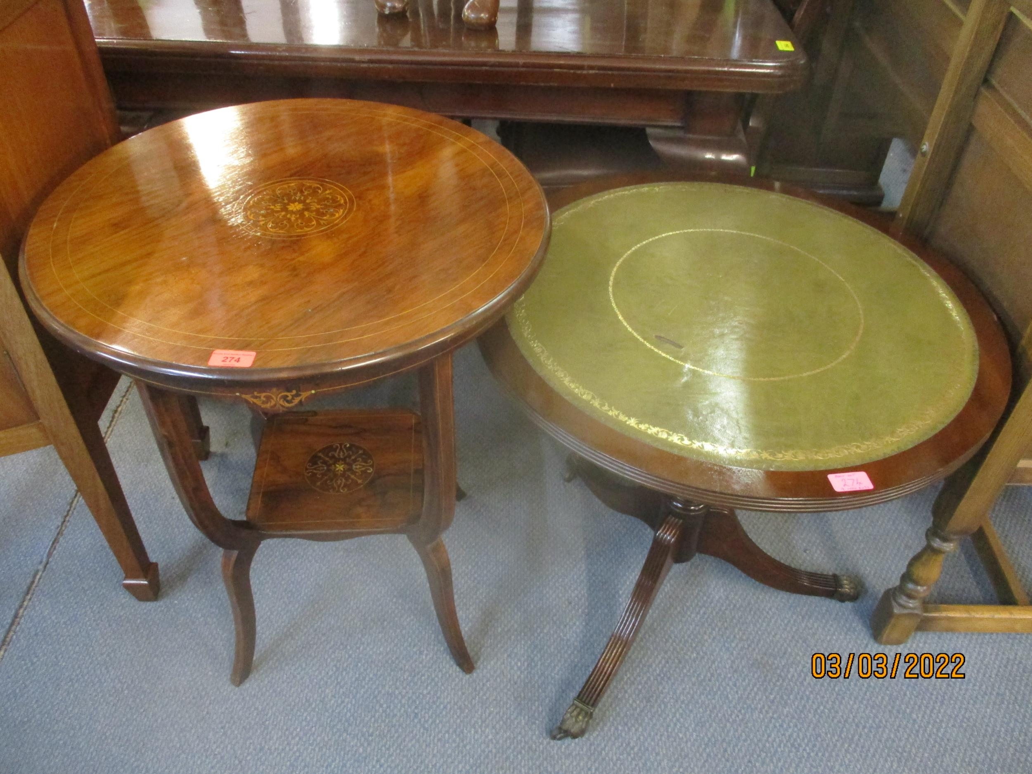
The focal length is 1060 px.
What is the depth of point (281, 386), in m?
1.30
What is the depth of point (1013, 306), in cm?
166.0
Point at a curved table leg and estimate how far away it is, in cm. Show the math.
Position in the image: (439, 495)
Edges: (436, 359), (467, 672)
Size in the image = sqrt((467 - 436)**2 + (672 - 359)**2) = 315 px
True size ~ 46.0 cm
Distance = focal length * true size / size in the image = 1060 * 46.0 / 315 = 154.8 cm
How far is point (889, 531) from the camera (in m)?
2.08
